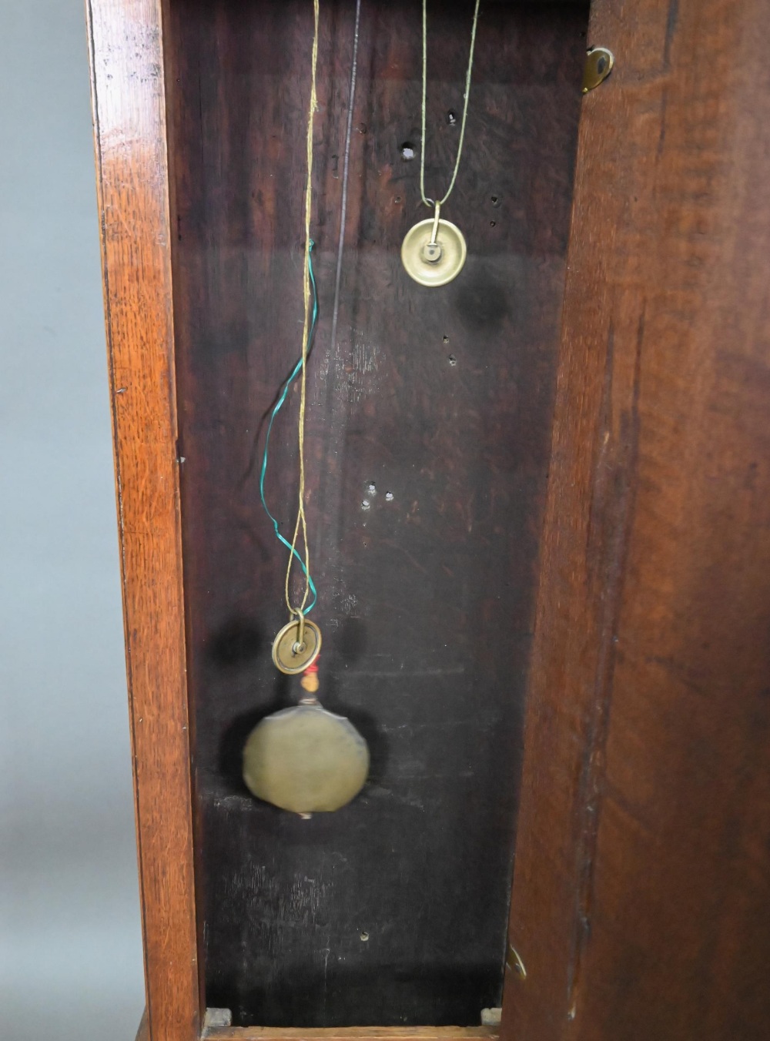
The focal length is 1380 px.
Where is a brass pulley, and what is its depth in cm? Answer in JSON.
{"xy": [434, 251], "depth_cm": 110.8}
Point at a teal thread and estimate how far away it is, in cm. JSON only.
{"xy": [275, 413], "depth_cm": 121.3}
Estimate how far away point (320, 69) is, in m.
1.148
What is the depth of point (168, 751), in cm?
115.0
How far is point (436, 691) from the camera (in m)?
1.292
